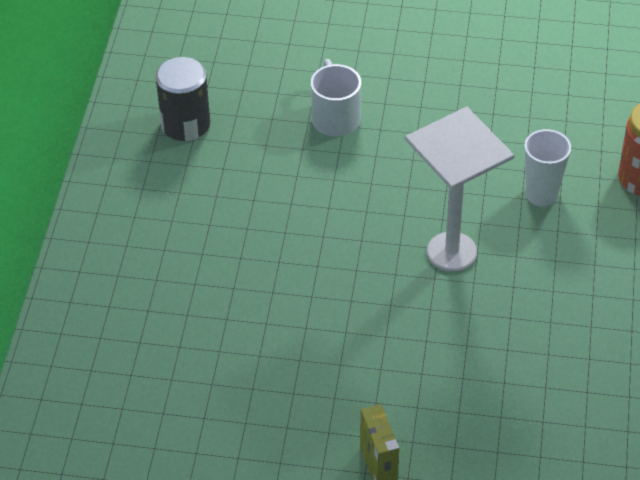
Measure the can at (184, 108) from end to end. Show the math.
Real size ~ 12.5 cm
Edge pixels: (178, 57), (188, 140)
Apparent size = sqrt((188 - 178)**2 + (140 - 57)**2) = 84 px
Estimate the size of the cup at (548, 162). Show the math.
Real size ~ 11.0 cm
Edge pixels: (548, 130), (548, 205)
Apparent size = 205 - 130 = 75 px
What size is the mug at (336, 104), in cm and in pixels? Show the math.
Real size ~ 10.4 cm
Edge pixels: (336, 65), (336, 135)
Apparent size = 135 - 65 = 70 px
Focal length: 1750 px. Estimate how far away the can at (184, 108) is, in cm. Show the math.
Distance = focal length * real size / apparent size = 1750 * 12.5 / 84 = 260.4 cm
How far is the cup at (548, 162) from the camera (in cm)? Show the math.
Distance = focal length * real size / apparent size = 1750 * 11.0 / 75 = 256.7 cm
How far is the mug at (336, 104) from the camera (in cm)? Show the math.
Distance = focal length * real size / apparent size = 1750 * 10.4 / 70 = 260.0 cm
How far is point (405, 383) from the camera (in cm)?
232.1
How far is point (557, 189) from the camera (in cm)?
249.8
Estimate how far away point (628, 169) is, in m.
2.500
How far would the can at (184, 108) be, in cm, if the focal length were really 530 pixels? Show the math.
Distance = focal length * real size / apparent size = 530 * 12.5 / 84 = 78.9 cm
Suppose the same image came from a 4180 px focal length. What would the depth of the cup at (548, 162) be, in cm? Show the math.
Distance = focal length * real size / apparent size = 4180 * 11.0 / 75 = 613.1 cm
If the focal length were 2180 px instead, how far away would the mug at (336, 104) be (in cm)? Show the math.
Distance = focal length * real size / apparent size = 2180 * 10.4 / 70 = 323.9 cm
